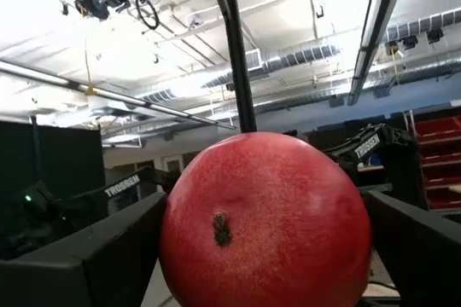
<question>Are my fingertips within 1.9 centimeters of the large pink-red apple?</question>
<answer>no</answer>
